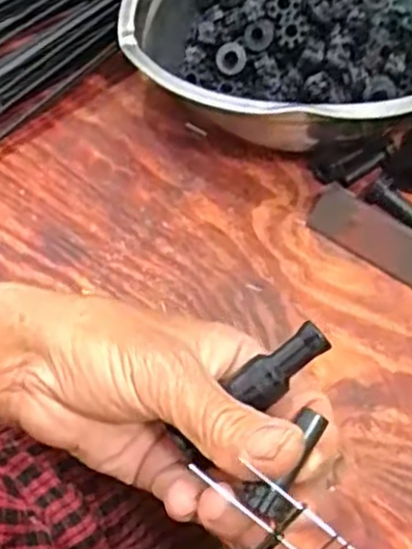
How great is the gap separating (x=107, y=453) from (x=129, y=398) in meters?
0.048

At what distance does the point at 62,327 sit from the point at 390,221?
23.7cm

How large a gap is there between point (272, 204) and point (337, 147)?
0.169 feet

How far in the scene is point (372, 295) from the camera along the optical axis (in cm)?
43.1

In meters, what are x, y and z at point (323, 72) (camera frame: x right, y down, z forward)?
(0.068, -0.119, 0.461)

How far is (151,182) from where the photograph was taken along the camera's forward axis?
0.461 meters

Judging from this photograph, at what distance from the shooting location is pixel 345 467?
0.376 m

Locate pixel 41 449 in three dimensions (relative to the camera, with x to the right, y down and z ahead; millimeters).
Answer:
(-129, 137, 560)

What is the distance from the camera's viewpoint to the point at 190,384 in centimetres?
24.9

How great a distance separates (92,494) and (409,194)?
31.9 cm

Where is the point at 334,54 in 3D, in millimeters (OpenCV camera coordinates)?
(75, -129, 465)

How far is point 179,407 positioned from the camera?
24.7 centimetres

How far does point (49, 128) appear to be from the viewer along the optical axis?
480mm

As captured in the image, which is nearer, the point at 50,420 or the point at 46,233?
the point at 50,420

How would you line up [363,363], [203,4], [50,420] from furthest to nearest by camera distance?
[203,4], [363,363], [50,420]

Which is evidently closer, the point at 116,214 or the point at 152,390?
the point at 152,390

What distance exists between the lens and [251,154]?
47.6 cm

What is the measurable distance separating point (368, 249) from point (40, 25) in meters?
0.260

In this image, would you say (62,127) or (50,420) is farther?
(62,127)

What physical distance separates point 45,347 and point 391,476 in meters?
0.201

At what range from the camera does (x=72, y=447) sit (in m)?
0.282

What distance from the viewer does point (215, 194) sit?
1.506ft

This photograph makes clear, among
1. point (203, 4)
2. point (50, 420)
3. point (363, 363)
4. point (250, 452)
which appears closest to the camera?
point (250, 452)
